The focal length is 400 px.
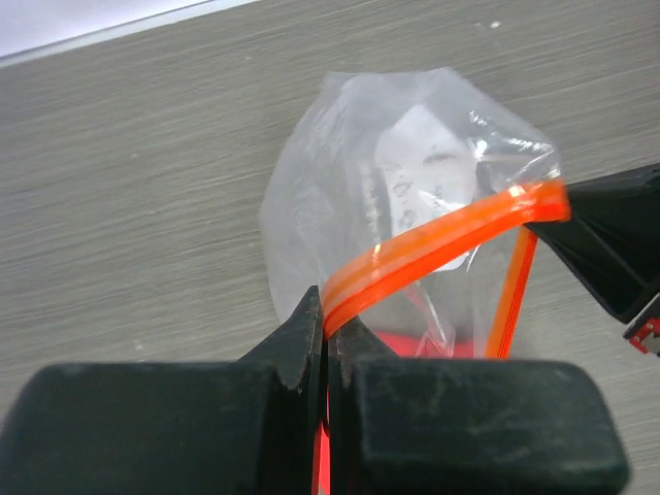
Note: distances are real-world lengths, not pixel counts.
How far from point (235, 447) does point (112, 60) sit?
1.883ft

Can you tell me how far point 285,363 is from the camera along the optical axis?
8.0 centimetres

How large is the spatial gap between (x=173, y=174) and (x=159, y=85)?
114 mm

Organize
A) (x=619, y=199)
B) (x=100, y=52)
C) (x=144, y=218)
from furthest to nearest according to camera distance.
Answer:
(x=100, y=52)
(x=144, y=218)
(x=619, y=199)

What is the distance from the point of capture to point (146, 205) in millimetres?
453

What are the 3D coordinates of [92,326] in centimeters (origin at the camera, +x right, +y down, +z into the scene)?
(-26.0, 8.4, 43.8)

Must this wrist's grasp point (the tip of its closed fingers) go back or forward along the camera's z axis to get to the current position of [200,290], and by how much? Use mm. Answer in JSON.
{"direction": "forward", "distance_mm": 285}

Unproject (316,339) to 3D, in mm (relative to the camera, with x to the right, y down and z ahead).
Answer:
(-3, 21, 95)

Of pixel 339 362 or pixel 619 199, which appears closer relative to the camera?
pixel 339 362

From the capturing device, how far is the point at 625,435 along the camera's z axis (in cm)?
38.4

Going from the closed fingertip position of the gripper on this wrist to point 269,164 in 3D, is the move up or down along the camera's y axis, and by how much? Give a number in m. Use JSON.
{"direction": "up", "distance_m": 0.111}

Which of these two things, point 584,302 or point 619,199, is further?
point 584,302

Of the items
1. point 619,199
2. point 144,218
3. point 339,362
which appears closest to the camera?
point 339,362

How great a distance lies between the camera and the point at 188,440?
0.100ft

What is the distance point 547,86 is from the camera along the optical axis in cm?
44.0

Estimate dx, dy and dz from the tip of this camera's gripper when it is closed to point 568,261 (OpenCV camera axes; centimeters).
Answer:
(12.3, -1.1, 5.2)

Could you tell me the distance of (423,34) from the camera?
45.9cm

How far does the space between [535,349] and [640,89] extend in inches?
11.96

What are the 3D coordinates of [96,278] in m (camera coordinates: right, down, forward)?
(-0.260, 0.033, 0.445)

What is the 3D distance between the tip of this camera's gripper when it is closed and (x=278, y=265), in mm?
276

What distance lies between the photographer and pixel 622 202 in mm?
169

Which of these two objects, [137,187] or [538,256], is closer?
[538,256]

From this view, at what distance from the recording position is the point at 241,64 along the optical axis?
0.469 meters

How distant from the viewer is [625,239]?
17.5 cm

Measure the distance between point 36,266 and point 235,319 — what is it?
0.789ft

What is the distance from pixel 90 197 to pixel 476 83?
45.6 centimetres

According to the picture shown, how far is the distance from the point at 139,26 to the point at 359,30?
0.269 meters
